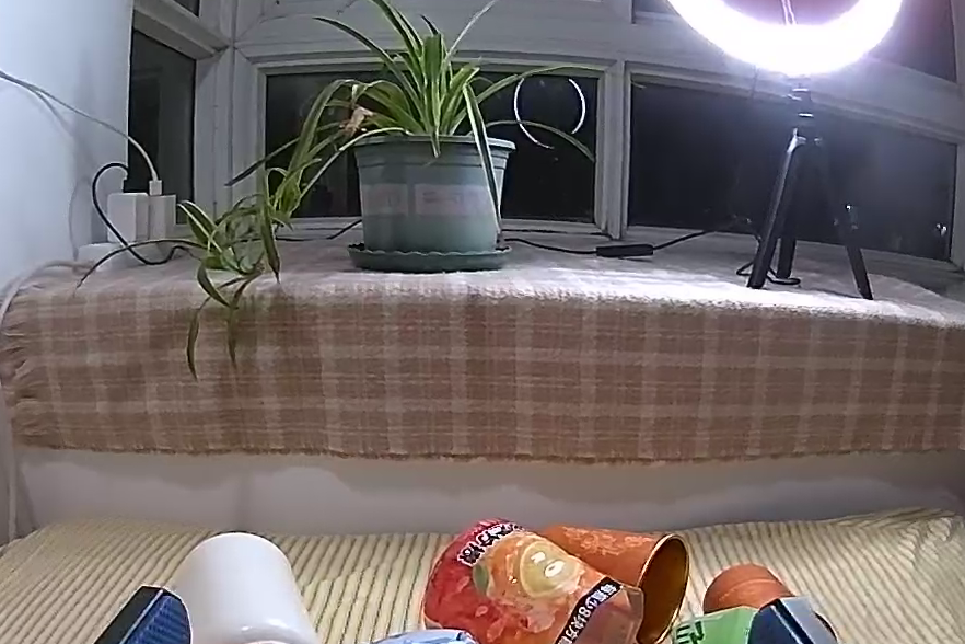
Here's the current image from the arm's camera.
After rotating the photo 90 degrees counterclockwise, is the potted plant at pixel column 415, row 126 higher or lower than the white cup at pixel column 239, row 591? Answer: higher
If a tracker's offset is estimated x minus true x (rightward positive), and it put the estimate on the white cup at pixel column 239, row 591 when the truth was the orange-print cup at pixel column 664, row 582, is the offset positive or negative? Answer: negative
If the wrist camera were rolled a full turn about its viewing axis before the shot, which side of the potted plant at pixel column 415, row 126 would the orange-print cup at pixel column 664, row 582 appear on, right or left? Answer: right
